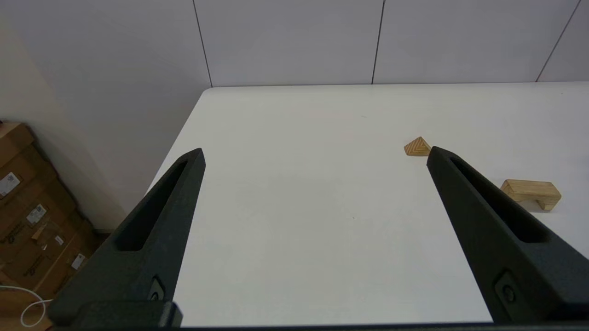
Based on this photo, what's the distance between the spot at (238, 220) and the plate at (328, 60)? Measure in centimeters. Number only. Plate not visible.
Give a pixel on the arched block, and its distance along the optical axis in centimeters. (531, 193), 39 cm
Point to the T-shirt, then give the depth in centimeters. Not in this picture.
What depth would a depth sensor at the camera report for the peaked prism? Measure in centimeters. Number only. 51
